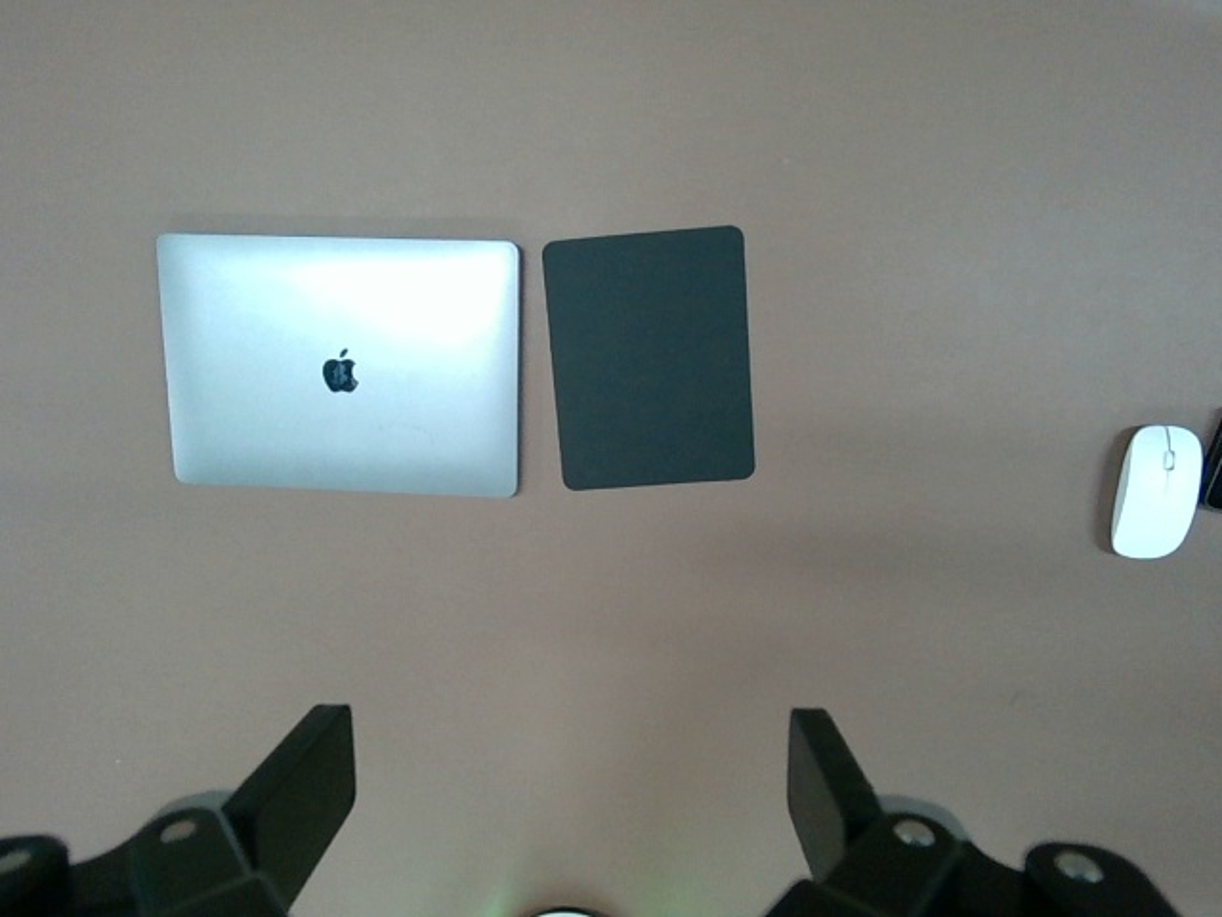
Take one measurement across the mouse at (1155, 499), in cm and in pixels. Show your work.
Physical span ≈ 11.2 cm
Opposite edges: (1146, 559), (1168, 427)
Apparent span = √((1168 - 1146)² + (559 - 427)²) = 134 px
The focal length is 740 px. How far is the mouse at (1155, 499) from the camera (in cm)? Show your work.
Distance = focal length · physical span / apparent span = 740 · 11.2 / 134 = 61.9 cm
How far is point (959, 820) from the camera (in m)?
0.681
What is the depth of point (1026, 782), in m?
0.672
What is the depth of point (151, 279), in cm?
62.4
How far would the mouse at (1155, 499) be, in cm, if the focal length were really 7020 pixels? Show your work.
Distance = focal length · physical span / apparent span = 7020 · 11.2 / 134 = 586.7 cm
